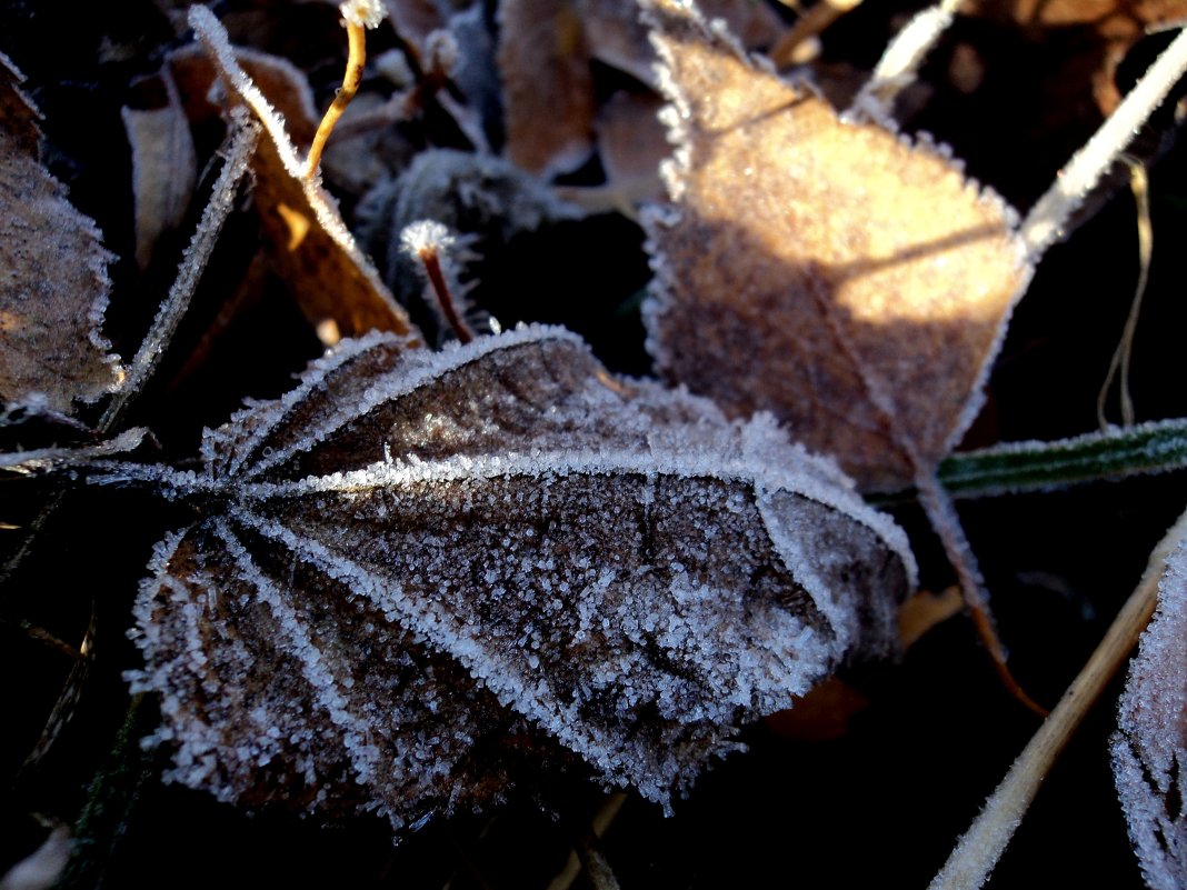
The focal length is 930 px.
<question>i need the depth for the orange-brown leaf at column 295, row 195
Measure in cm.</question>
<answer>around 7 centimetres</answer>
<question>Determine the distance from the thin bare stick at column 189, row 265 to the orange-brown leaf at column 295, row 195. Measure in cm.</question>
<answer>around 1 centimetre</answer>
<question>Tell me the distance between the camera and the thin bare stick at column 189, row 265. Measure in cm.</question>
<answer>around 7 centimetres</answer>
